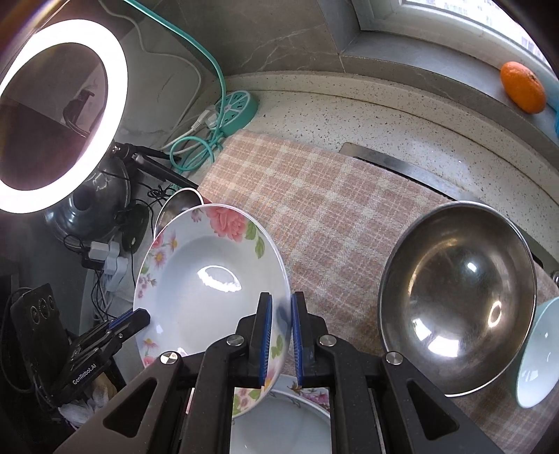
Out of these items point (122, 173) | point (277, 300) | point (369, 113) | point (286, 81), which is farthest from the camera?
point (122, 173)

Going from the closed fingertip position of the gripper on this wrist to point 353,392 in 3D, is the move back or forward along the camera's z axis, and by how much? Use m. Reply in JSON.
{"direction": "back", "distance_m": 0.079}

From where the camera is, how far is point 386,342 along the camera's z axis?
12.4 centimetres

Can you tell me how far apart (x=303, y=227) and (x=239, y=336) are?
0.18 m

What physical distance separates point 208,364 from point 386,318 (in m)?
0.12

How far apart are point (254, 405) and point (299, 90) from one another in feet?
1.54

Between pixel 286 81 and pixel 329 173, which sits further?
pixel 286 81

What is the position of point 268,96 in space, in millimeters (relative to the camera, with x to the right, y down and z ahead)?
(-25, -309, 381)

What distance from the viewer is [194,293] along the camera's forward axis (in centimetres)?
19.3

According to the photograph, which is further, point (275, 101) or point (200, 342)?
point (275, 101)

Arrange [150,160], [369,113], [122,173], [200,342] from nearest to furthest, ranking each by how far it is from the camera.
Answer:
1. [200,342]
2. [369,113]
3. [150,160]
4. [122,173]

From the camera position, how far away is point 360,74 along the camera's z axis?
0.791 ft

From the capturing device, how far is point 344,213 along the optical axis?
0.23 meters

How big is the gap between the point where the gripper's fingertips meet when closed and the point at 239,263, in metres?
0.06

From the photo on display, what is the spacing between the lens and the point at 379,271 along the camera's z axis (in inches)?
7.90

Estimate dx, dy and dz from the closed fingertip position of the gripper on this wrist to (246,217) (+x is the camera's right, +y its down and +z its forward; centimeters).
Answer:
(-2.6, -5.5, 2.3)

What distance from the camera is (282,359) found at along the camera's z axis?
0.12 m

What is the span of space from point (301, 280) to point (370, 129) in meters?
0.24

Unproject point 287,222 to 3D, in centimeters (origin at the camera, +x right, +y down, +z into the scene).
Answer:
(0.8, -2.4, 25.7)

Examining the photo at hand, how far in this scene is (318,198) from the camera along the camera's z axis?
0.25 m

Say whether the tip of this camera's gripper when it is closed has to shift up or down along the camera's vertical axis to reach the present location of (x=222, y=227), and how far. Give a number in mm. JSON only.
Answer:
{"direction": "up", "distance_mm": 49}

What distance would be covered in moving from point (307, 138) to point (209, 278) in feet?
0.85

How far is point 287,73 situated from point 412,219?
13.33 inches

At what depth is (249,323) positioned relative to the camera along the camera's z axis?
9.7cm

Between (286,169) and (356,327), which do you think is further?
(286,169)

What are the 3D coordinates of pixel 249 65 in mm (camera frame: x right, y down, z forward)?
(-66, -374, 337)

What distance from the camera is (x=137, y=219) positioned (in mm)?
467
